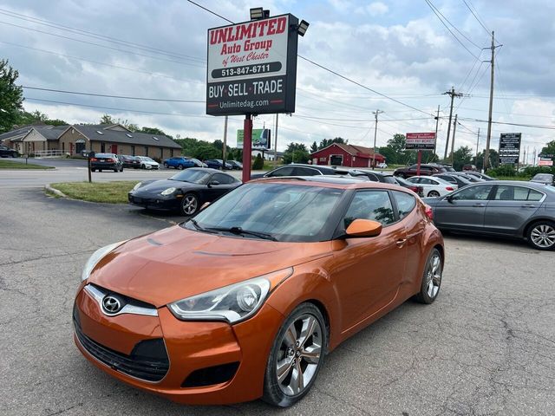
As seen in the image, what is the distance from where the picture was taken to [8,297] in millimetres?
4395

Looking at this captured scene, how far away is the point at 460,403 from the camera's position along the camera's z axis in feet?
9.44

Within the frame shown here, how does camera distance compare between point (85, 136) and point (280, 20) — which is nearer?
point (280, 20)

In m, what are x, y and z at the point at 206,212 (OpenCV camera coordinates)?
(-0.70, 0.05, 4.02)

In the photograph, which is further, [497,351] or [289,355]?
[497,351]

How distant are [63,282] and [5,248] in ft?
7.22

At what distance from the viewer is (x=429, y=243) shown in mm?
4789

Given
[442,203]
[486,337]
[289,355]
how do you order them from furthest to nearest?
[442,203], [486,337], [289,355]

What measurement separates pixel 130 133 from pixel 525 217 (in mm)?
73911

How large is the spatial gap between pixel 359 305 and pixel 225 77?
10.8m

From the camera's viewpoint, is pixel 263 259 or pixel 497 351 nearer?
pixel 263 259

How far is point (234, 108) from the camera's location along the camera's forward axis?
12.7 meters

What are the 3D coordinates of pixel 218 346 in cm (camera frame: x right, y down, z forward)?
(-33, 78, 232)

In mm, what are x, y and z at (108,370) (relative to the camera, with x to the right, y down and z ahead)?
(-1035, 998, 2506)

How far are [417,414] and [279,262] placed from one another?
136 centimetres

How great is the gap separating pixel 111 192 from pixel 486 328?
1257 centimetres

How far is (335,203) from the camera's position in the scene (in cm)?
354

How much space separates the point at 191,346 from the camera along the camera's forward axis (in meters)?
2.29

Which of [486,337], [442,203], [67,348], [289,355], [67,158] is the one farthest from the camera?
[67,158]

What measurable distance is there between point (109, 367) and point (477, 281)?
542cm

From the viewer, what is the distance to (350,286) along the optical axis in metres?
3.24

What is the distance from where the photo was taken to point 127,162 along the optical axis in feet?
150

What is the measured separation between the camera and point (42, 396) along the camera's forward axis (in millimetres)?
2688
